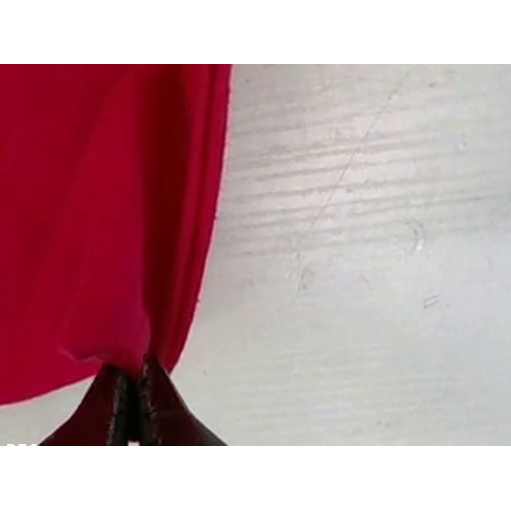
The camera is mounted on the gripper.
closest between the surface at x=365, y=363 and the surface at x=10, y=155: The surface at x=10, y=155
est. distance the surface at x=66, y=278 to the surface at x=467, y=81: 124 mm
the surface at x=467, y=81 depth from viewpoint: 211 mm
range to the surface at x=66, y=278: 205 mm
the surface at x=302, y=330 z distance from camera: 230 mm
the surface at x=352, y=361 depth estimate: 236 mm
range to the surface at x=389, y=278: 228 mm
